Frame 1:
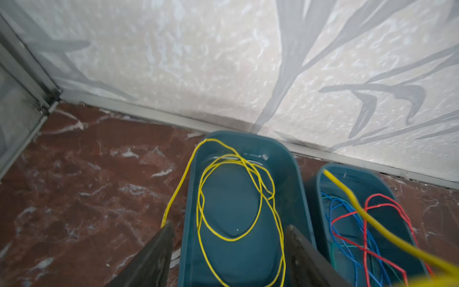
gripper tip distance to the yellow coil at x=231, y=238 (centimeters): 16
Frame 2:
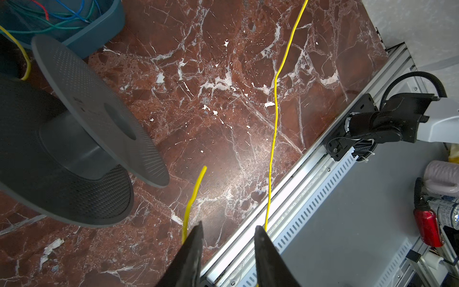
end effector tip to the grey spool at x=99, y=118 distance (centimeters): 15
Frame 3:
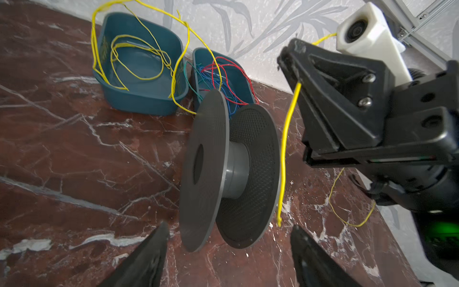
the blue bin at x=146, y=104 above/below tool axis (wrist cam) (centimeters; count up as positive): 1
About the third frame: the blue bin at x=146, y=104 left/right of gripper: left
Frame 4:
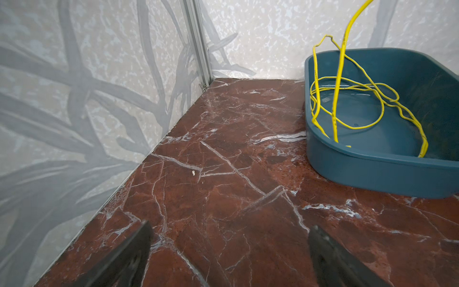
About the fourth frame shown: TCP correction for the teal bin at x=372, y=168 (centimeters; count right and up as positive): [14, 0]
